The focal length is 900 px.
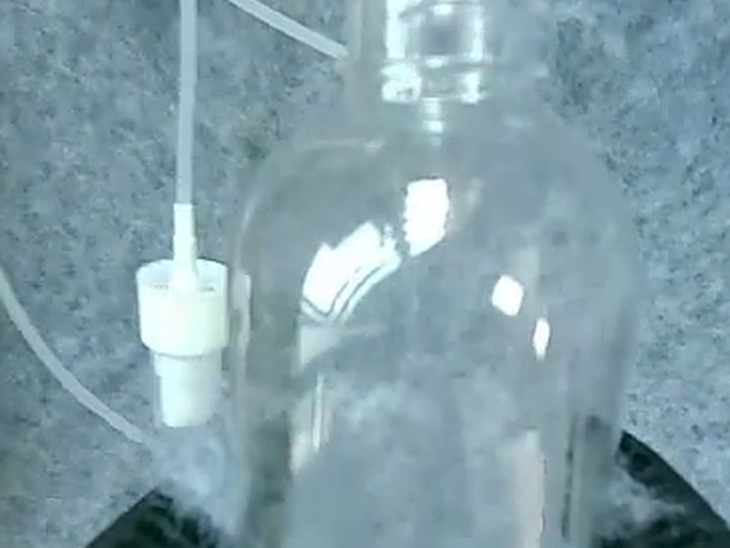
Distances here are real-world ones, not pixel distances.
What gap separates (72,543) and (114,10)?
14.8cm

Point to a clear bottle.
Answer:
[425, 377]

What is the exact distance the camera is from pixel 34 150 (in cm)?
22.1

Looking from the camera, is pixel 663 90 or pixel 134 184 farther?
pixel 134 184

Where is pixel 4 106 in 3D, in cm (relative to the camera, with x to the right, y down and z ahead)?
(-8.6, -4.0, 21.9)

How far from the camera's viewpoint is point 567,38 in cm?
19.8

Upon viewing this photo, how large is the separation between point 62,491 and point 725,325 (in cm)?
18.1

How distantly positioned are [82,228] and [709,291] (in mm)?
153

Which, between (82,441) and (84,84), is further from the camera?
(82,441)

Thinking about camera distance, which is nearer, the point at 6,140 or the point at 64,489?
the point at 6,140

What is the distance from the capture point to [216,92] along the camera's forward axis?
0.694 ft

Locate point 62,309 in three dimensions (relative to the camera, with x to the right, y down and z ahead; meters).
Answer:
(-0.079, 0.009, 0.234)

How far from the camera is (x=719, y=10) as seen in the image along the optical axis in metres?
0.193

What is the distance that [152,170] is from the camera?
219mm

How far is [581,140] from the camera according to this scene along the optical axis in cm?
20.4

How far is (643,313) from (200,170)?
4.40 inches

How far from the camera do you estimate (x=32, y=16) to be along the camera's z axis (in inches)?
8.30

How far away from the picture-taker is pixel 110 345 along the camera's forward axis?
23.6 centimetres
